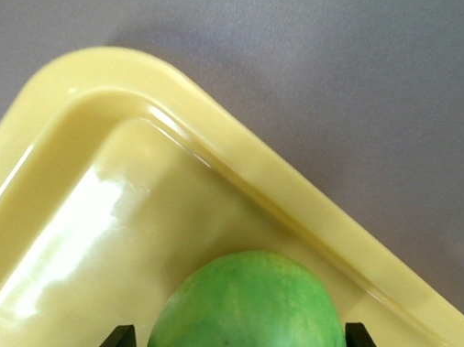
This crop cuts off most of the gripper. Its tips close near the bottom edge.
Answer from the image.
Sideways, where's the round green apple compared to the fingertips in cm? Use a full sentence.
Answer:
The TCP must translate sideways to align with the round green apple, by 0.5 cm to the right.
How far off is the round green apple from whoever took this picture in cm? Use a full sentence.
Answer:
From the lens, the round green apple is about 11.0 cm away.
